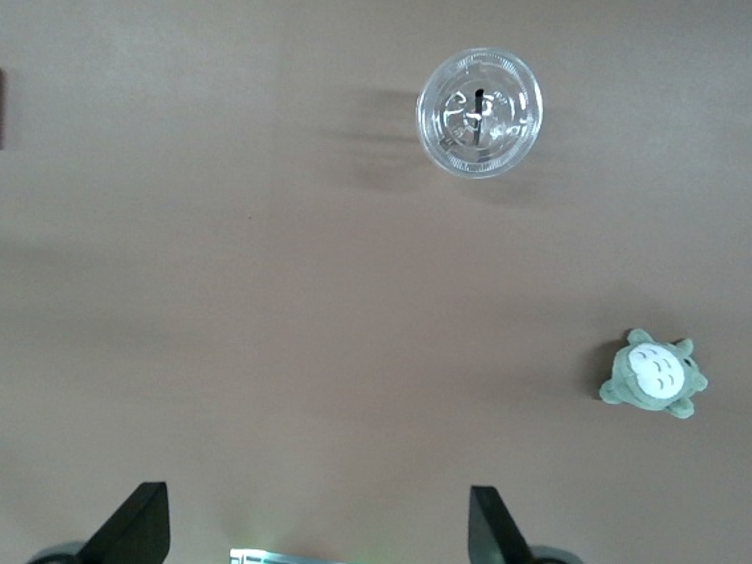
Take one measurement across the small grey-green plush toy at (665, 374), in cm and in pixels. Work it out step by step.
True span ~ 11.3 cm
Endpoints: (613, 364), (707, 383)
Apparent span = sqrt((707 - 613)**2 + (383 - 364)**2) = 96 px
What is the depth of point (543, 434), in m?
0.643
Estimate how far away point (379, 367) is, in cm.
62.7
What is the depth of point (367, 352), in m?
0.622
